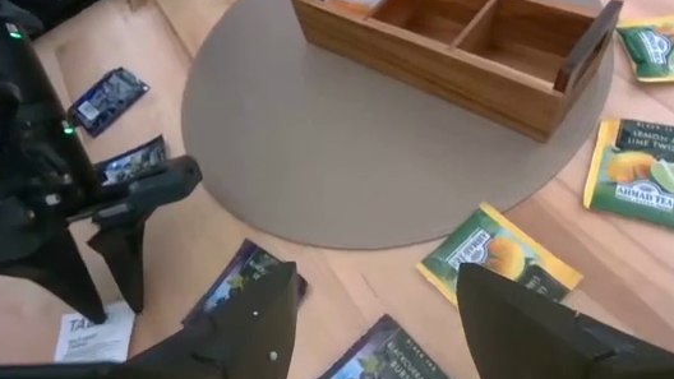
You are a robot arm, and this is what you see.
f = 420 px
Q1. To drag the wooden tray at (495,47) across to the green-yellow packet at (488,243), does it go up or down in the image?
A1. down

Q2. Tell me: right or left, which direction moves the gripper toward the green-yellow packet at (488,243)?
A2. right

Q3. Are the fingers to the right of the wooden tray at (495,47)? Yes or no?
A3. no

